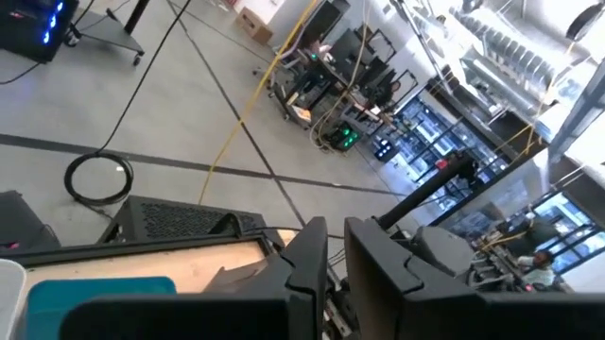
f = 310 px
Q1. Please identify which of pixel column 232, row 161 and pixel column 294, row 97 is nearest the camera.
A) pixel column 294, row 97
B) pixel column 232, row 161
A1. B) pixel column 232, row 161

Q2. If you stretched a string from pixel column 95, row 53 straight to pixel column 52, row 254, how long would it be?
A) 8.3 ft
B) 14.2 ft
A2. A) 8.3 ft

Q3. Pixel column 19, row 33 is how far from the camera?
A) 2.2 ft
B) 5.8 ft
C) 3.6 ft
D) 9.4 ft
A3. B) 5.8 ft

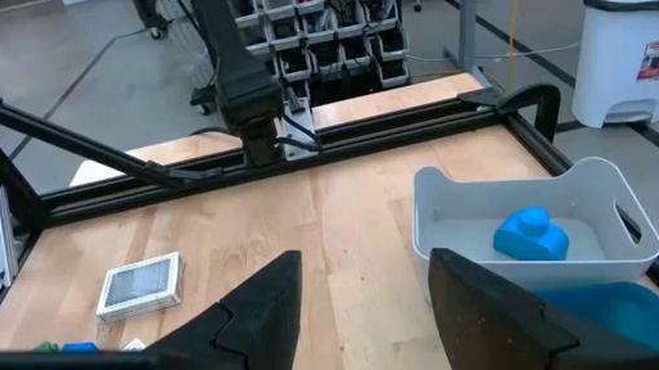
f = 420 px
Q4. Please identify which of pixel column 556, row 73 and pixel column 84, row 98 is nearest the camera.
A) pixel column 556, row 73
B) pixel column 84, row 98
A4. A) pixel column 556, row 73

Q5. If you stretched a string from pixel column 84, row 98 straight to pixel column 556, row 73, how long would it be?
A) 6.2 ft
B) 11.1 ft
C) 2.0 ft
D) 3.5 ft
A5. B) 11.1 ft

Q6. Pixel column 410, row 225 is how far from the camera?
A) 2.6 ft
B) 1.6 ft
C) 4.2 ft
D) 6.7 ft
A6. B) 1.6 ft

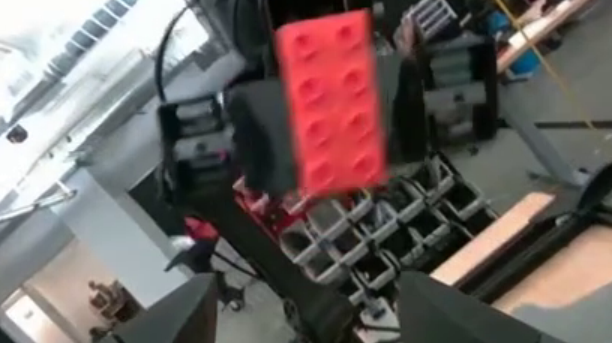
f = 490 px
Q7. Please identify which of pixel column 341, row 161 and pixel column 260, row 262 is nearest the camera.
A) pixel column 260, row 262
B) pixel column 341, row 161
A7. B) pixel column 341, row 161

Q8. If you stretched a string from pixel column 260, row 262 straight to pixel column 341, row 161, how long would it be?
A) 1.6 ft
B) 1.0 ft
A8. A) 1.6 ft

Q9. Pixel column 578, row 155 is how far from the camera?
A) 15.6 ft
B) 9.3 ft
A9. B) 9.3 ft

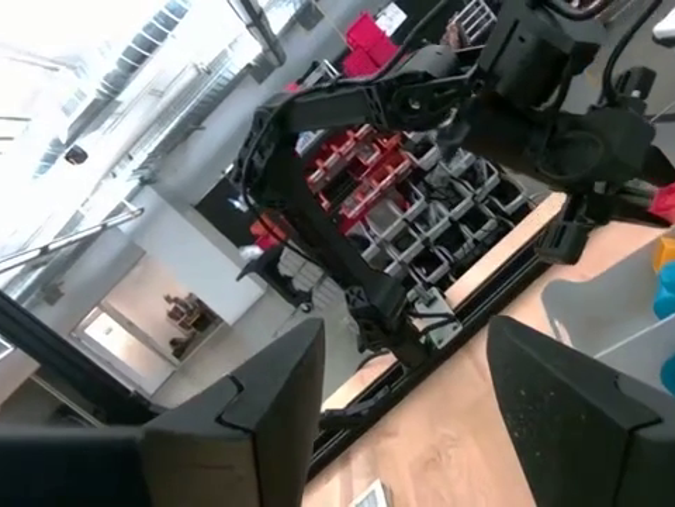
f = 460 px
Q10. Please identify which of pixel column 123, row 86 and pixel column 449, row 314 is nearest the camera.
A) pixel column 123, row 86
B) pixel column 449, row 314
A10. B) pixel column 449, row 314

Q11. If you stretched a string from pixel column 394, row 192 straight to pixel column 280, row 33, how long would it be?
A) 10.7 ft
B) 23.5 ft
C) 4.9 ft
A11. A) 10.7 ft

Q12. Pixel column 394, row 192 is how far from the camera?
A) 7.5 ft
B) 13.5 ft
A12. A) 7.5 ft

